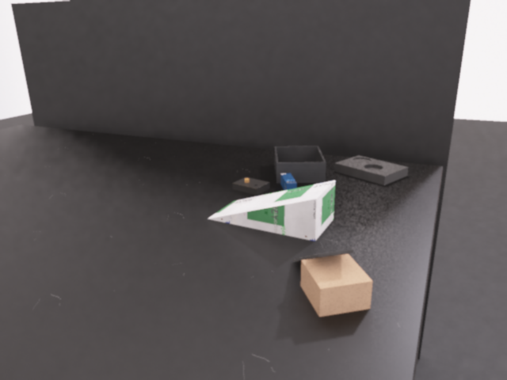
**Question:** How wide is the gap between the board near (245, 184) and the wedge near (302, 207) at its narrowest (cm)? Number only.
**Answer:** 4.8

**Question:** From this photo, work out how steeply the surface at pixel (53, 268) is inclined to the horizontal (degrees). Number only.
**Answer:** 0

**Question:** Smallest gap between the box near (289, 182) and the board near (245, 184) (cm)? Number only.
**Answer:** 2.8

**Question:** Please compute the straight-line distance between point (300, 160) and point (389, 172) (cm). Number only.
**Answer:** 22.5

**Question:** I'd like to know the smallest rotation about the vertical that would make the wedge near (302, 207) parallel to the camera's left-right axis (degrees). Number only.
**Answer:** 27

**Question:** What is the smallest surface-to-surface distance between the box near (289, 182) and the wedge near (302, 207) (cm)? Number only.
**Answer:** 7.5

